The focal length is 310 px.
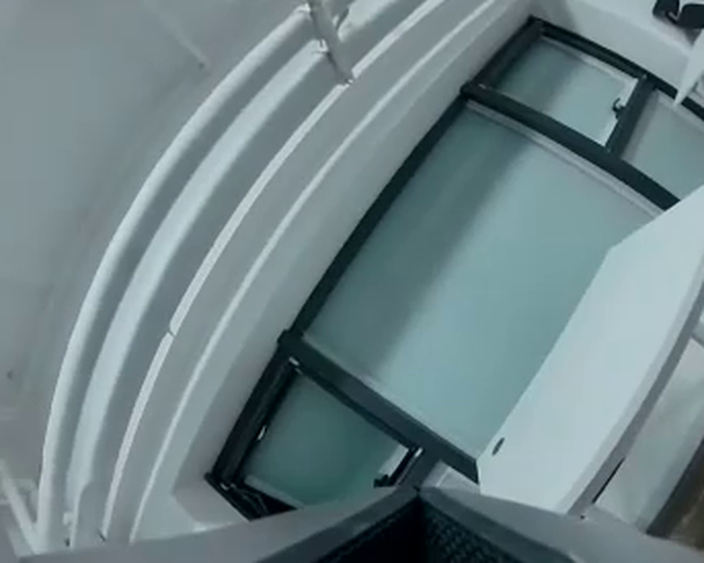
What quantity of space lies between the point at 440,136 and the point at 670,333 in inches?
60.25

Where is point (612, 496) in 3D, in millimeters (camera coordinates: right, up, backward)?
(931, -763, -703)

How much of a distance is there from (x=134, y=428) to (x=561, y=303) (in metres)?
1.994

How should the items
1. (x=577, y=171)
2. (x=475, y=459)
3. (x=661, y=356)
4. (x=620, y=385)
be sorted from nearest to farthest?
(x=661, y=356) < (x=620, y=385) < (x=475, y=459) < (x=577, y=171)

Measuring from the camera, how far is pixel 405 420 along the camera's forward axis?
1.188 m

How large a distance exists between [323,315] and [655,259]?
1.326 metres

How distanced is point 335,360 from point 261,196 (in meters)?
0.784

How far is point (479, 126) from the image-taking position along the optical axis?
1565 mm

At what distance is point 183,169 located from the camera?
0.924 meters

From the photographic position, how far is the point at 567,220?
1291 millimetres

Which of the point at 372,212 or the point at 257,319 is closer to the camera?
the point at 257,319

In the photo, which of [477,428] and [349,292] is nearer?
[477,428]

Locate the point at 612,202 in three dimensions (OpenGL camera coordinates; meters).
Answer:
(1.286, 0.462, -1.244)

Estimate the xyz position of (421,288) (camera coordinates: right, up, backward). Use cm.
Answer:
(32.0, -2.9, -141.2)

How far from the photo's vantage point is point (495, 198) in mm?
1427

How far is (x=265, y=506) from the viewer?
54.22 inches

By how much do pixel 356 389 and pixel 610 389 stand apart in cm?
103.5

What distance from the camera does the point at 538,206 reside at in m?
1.353

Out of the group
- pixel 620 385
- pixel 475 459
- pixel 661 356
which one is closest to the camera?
pixel 661 356

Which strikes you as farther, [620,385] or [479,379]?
[479,379]

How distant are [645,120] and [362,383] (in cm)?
221.6

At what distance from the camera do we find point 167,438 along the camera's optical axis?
4.259 feet

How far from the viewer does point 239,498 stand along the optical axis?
1364mm
